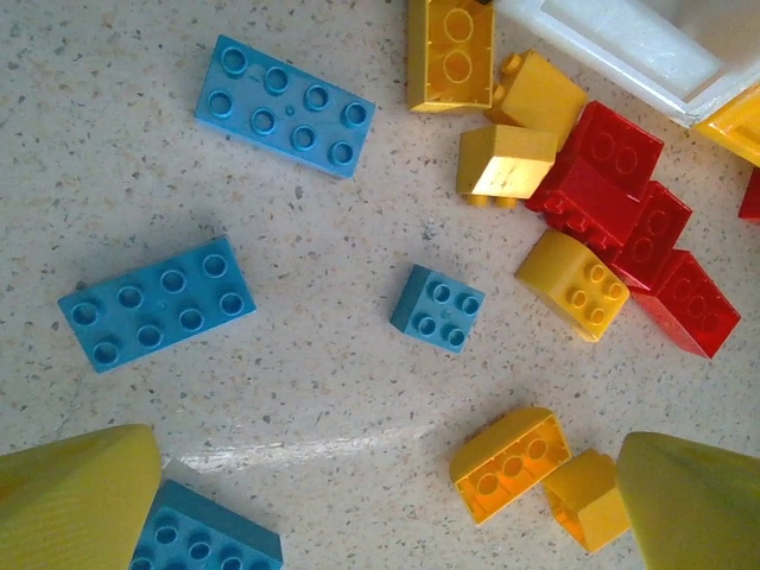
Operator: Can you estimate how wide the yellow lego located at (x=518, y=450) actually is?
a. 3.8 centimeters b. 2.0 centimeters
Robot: a
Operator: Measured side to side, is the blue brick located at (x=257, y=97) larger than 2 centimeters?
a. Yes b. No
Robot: a
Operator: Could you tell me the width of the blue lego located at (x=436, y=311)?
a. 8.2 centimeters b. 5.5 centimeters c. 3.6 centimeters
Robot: c
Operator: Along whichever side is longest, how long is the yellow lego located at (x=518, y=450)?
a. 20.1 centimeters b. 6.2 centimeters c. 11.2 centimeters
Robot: b
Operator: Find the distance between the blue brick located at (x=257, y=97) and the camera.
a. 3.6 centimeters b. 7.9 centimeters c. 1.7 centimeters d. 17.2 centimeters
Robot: d
